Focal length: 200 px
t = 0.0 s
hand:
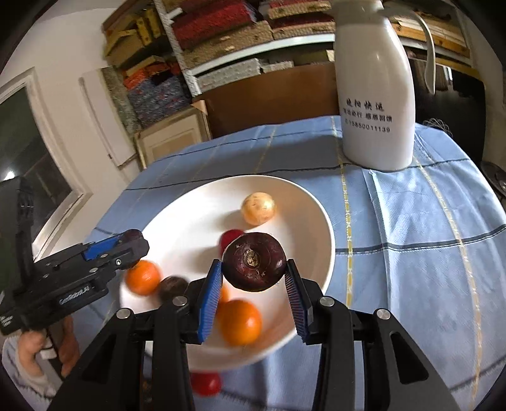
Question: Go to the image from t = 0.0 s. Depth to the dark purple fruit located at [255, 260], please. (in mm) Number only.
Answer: 121

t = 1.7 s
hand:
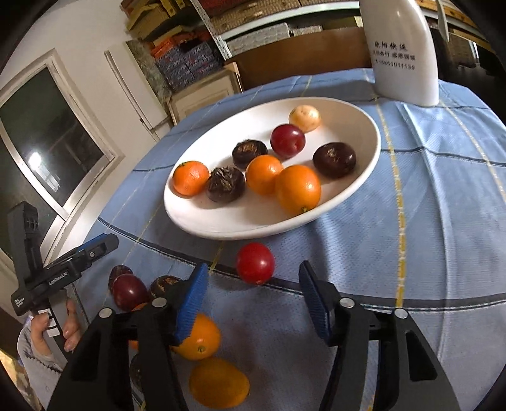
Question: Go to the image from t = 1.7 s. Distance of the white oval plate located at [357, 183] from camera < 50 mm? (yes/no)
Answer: no

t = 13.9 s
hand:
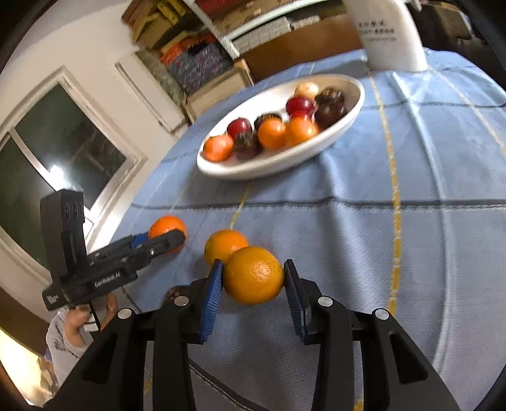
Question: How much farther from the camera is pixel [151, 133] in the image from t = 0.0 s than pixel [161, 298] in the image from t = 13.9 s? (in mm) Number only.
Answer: 989

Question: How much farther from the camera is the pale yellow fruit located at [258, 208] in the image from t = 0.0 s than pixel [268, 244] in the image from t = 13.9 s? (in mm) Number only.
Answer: 68

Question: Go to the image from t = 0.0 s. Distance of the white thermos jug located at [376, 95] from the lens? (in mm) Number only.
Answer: 191

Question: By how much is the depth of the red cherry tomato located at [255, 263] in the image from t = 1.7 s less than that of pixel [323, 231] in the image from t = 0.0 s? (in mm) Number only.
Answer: 51

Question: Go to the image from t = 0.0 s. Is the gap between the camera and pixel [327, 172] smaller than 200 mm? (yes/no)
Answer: no

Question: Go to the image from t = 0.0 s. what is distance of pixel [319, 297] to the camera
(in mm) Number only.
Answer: 80

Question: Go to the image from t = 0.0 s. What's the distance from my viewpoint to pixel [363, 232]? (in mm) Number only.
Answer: 198

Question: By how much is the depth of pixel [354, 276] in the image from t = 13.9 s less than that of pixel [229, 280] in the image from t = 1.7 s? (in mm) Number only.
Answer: 48

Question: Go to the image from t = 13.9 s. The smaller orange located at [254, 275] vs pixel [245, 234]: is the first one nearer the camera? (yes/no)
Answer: yes

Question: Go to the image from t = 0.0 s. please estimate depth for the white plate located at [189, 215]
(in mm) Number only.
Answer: 289

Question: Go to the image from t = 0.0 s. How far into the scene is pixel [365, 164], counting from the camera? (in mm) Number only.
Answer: 275

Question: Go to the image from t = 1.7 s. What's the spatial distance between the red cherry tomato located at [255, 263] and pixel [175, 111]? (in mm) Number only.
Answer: 1539

